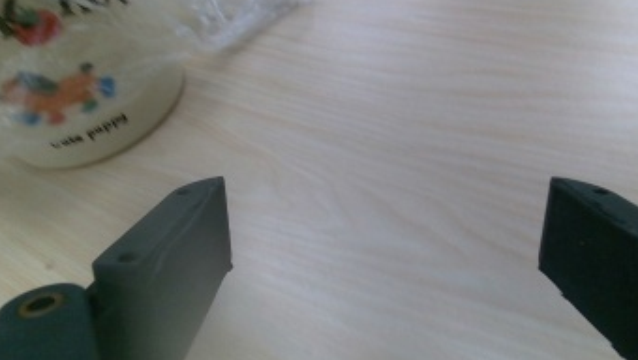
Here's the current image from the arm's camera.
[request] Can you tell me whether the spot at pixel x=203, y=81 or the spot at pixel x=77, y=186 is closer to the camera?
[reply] the spot at pixel x=77, y=186
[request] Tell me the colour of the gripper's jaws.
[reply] The gripper's jaws are dark grey, almost black.
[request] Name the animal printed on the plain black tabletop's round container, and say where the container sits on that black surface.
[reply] The tabletop is pale wood, not black; the container is at the top left, with a small cartoon figure I can't identify for sure.
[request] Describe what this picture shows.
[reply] Two gripper jaws reach over a light wood-grain surface, with a round cream item bearing colourful cartoon prints and some clear plastic at the top left.
